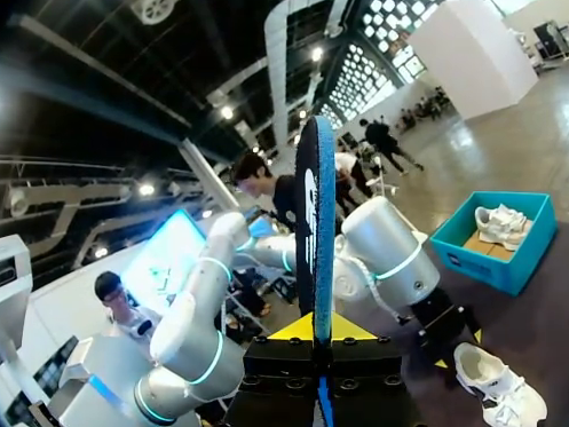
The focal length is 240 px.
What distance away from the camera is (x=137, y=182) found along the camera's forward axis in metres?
5.750

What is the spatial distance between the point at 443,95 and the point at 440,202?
16.397ft

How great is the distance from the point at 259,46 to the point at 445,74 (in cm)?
484.4

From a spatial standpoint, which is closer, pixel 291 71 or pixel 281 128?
pixel 291 71

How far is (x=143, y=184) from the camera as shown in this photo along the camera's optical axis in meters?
5.950

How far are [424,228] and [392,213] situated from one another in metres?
2.772

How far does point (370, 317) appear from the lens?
2.770ft

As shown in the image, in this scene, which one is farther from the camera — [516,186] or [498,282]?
[516,186]

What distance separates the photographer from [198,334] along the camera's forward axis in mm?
359

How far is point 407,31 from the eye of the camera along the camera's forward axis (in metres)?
4.649

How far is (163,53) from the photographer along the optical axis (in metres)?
3.815

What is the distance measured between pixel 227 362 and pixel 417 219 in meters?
3.252

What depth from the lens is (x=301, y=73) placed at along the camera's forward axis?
6899 mm

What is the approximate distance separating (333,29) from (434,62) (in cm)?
309.3

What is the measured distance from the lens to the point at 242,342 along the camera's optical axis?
3440mm

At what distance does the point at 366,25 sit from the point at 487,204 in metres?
7.768

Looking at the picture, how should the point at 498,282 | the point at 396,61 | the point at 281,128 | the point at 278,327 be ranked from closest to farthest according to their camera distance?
1. the point at 498,282
2. the point at 278,327
3. the point at 396,61
4. the point at 281,128

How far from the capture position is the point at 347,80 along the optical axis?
23.816 ft

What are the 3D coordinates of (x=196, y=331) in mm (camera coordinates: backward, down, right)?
(-361, 197, -159)

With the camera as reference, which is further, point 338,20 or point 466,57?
point 338,20

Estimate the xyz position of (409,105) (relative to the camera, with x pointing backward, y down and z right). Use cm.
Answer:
(-637.5, -352.2, 381.7)

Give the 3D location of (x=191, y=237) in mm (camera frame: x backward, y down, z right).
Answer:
(-1995, 199, -817)

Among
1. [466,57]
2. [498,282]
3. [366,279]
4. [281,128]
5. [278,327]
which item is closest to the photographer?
[366,279]
